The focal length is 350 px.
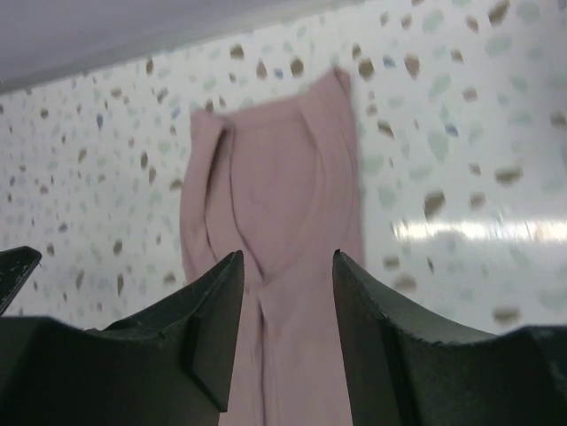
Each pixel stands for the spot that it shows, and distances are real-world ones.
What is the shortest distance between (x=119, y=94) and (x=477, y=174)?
16.86 inches

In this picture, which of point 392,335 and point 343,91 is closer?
point 392,335

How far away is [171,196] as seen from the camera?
0.401 m

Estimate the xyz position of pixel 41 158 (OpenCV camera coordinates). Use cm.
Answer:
(-36.6, -8.8, 50.5)

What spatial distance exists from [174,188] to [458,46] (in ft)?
1.034

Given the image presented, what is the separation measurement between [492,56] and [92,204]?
471 mm

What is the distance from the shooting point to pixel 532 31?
269mm

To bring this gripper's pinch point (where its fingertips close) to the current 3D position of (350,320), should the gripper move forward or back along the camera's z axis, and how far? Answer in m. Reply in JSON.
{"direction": "back", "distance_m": 0.039}

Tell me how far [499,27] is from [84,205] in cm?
49.7

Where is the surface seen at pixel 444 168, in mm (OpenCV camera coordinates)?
(128, -42, 288)

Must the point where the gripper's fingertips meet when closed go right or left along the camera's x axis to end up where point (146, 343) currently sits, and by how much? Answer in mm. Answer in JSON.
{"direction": "left", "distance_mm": 20}

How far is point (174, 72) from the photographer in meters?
0.413

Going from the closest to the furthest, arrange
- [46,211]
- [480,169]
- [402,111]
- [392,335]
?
1. [392,335]
2. [480,169]
3. [402,111]
4. [46,211]

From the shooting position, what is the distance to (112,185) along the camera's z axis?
441mm

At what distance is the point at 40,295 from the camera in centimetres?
48.2

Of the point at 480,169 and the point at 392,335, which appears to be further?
the point at 480,169

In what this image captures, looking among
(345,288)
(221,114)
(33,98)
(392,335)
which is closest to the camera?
(392,335)

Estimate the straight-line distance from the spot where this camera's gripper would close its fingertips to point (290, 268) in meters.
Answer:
0.189

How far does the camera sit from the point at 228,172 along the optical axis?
14.58 inches

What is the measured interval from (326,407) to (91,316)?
0.315m

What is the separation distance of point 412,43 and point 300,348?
0.964 feet

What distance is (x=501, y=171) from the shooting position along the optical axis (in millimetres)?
271

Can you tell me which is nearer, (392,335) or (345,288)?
(392,335)

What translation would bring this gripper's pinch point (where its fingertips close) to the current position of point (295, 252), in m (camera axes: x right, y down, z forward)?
(0.006, 0.015, 0.186)

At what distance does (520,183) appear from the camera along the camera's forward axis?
266 mm

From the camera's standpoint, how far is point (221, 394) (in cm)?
10.3

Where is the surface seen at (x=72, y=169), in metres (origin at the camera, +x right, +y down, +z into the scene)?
(-0.301, -0.068, 0.475)
